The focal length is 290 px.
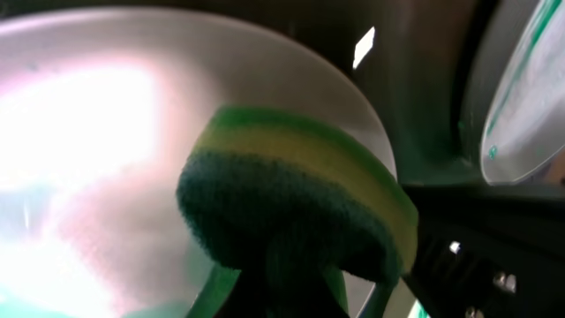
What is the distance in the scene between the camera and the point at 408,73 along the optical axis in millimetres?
132

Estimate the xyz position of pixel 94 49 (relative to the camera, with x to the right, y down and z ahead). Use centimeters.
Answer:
(-4.6, -2.7, 6.9)

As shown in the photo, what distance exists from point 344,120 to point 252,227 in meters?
0.063

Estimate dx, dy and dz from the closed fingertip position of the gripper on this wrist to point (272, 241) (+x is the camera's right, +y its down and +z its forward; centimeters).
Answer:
(-0.2, -0.9, -0.8)

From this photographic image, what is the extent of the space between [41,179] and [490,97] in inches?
6.66

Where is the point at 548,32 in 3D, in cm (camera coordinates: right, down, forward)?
(14.4, -6.9, 15.4)

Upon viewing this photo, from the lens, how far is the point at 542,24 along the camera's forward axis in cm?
14.7

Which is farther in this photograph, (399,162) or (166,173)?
(399,162)

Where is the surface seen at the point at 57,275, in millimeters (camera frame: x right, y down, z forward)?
(-69, 35, 87)

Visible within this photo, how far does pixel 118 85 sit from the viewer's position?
0.075 m

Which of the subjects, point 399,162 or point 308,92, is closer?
point 308,92

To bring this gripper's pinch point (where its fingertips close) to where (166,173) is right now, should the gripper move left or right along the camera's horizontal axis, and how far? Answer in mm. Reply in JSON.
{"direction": "left", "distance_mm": 37}

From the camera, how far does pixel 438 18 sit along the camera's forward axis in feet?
0.420

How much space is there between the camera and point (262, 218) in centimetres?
8.6

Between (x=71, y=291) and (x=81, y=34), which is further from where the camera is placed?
(x=71, y=291)

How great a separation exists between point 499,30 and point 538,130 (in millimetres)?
147

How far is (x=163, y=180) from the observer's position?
0.309 ft

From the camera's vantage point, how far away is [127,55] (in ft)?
0.240

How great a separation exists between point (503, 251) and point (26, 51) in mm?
140

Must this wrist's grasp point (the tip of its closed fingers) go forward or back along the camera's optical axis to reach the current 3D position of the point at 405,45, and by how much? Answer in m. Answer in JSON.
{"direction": "forward", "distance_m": 0.029}

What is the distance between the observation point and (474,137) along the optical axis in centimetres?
14.6

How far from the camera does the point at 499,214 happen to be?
0.096 m

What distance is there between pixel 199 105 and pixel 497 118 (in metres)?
0.183

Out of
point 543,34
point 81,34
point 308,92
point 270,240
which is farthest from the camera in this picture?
point 543,34

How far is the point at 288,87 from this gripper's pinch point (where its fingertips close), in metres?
0.060

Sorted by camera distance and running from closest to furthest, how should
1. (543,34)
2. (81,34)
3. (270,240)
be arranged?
(81,34) → (270,240) → (543,34)

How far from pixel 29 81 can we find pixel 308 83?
0.262ft
